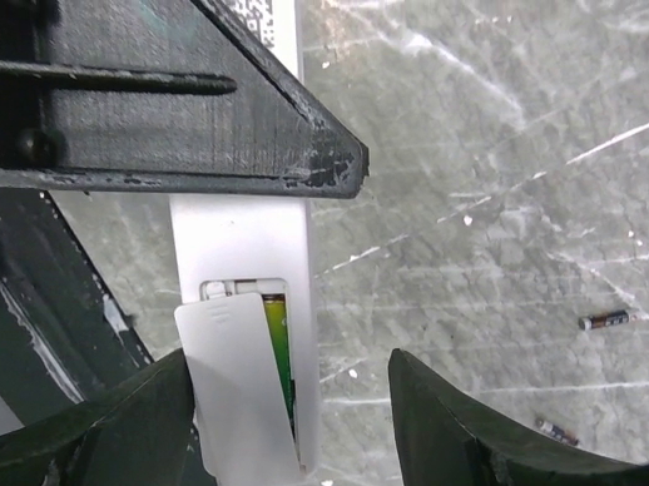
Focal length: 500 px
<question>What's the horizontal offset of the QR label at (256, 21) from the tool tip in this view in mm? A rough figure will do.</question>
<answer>left by 7 mm</answer>
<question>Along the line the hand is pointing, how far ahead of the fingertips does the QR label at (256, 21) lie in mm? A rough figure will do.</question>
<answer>39 mm</answer>
